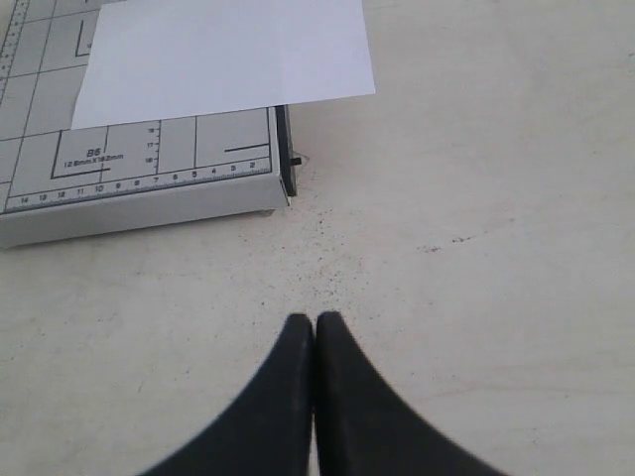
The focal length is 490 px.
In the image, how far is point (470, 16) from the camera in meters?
0.321

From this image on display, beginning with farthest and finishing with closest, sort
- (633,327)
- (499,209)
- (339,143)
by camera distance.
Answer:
(339,143) > (499,209) > (633,327)

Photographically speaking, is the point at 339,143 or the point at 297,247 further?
the point at 339,143

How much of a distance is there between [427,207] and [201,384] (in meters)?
0.143

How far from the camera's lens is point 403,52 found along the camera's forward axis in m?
0.315

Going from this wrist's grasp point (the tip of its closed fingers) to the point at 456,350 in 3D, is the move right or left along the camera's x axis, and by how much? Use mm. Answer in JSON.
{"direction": "right", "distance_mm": 65}

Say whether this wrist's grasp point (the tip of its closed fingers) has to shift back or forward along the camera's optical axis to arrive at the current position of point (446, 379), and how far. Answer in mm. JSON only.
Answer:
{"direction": "forward", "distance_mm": 98}

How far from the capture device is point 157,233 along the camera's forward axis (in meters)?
0.275

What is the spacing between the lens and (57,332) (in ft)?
0.837

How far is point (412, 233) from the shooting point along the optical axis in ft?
0.833

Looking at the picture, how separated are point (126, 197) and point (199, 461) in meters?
0.205

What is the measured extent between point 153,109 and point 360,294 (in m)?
0.151

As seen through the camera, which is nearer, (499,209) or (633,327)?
(633,327)

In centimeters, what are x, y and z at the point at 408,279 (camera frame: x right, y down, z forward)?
(4.6, 3.0, 24.3)

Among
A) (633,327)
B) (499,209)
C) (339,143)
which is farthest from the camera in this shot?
(339,143)

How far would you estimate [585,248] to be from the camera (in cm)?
23.8

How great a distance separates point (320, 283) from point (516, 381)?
9.9 cm

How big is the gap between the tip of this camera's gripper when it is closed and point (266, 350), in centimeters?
12.2

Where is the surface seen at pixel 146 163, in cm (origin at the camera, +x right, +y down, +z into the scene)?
(-8.8, -2.9, 25.3)

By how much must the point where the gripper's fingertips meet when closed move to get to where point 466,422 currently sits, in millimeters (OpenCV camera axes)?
(65, 55, 89)

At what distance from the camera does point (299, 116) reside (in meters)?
0.301

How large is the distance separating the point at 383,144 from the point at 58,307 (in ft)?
0.653

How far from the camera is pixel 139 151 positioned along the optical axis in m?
0.258

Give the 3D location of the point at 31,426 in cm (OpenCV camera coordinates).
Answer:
(-13.5, 9.9, 23.4)

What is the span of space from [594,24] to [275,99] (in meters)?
0.205

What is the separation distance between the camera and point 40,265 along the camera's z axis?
27.6 centimetres

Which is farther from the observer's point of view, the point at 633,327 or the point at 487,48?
the point at 487,48
